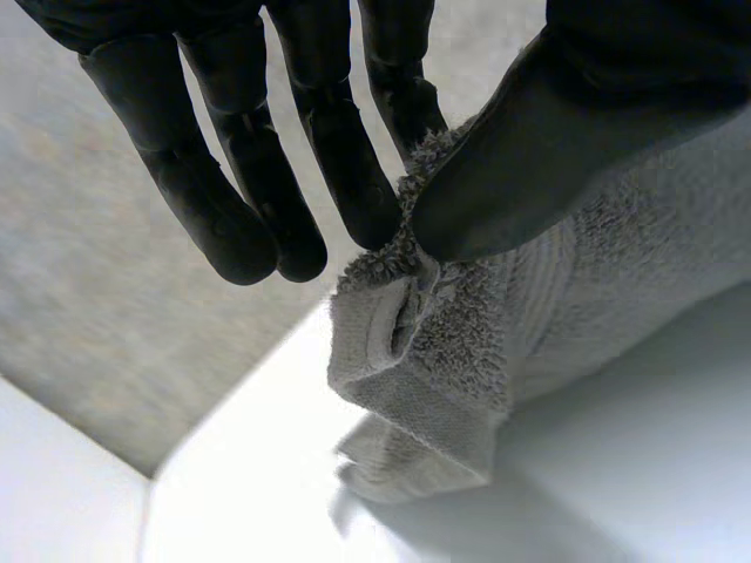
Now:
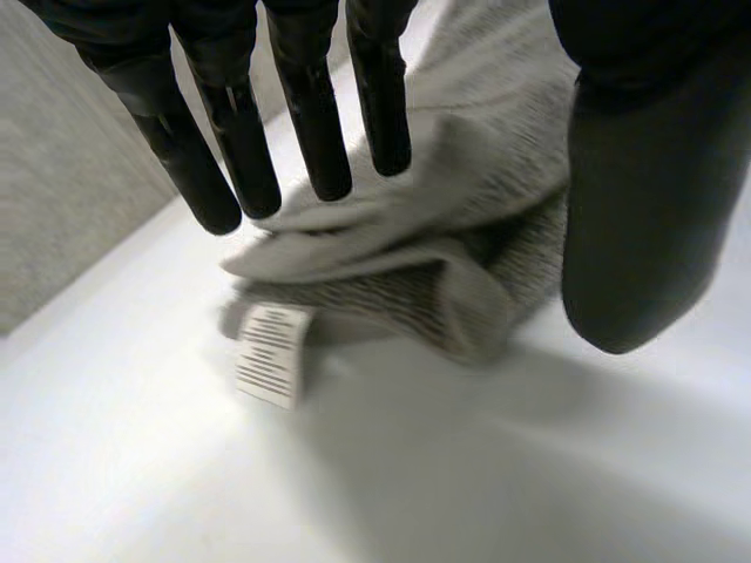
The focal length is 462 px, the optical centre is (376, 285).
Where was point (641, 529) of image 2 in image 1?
out of view
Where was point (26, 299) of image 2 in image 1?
[292, 314]
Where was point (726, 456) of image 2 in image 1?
out of view
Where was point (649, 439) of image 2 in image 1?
out of view
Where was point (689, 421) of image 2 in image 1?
out of view
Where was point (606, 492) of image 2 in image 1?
out of view
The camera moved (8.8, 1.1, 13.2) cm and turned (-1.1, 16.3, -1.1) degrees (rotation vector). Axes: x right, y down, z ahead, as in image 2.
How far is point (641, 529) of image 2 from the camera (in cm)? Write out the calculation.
Match in image 1: out of view, so can't triangulate
Depth by eye: about 18.0 cm
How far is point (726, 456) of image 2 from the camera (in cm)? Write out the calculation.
Match in image 1: out of view, so can't triangulate
Depth by eye: about 18.8 cm
